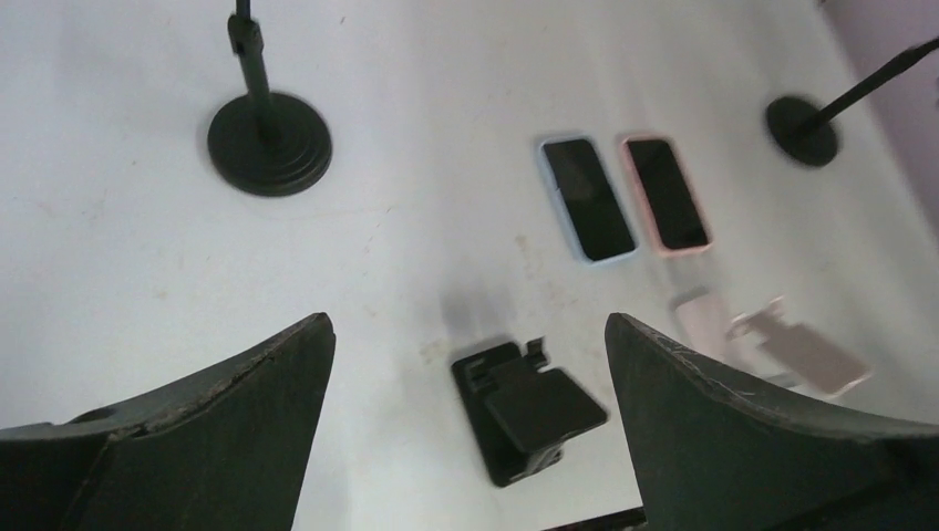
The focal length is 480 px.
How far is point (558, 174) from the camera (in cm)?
52.0
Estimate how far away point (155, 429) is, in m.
0.067
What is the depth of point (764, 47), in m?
0.703
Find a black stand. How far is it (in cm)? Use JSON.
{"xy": [268, 133], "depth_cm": 43.6}
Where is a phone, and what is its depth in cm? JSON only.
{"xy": [585, 201], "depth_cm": 51.6}
